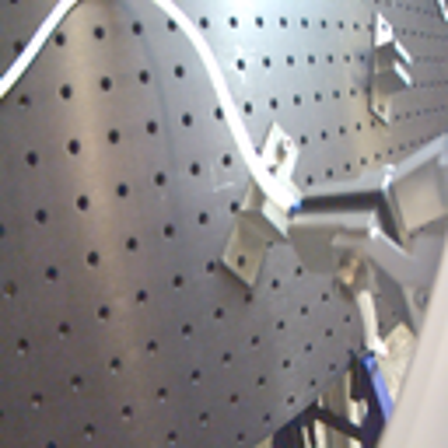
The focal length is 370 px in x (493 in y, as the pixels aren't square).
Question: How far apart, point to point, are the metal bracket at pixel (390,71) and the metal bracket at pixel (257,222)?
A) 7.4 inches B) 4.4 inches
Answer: A)

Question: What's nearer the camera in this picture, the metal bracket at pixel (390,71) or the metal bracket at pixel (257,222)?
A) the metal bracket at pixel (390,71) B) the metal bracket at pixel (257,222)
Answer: B)

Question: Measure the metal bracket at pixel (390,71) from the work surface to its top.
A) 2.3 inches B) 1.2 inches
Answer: B)

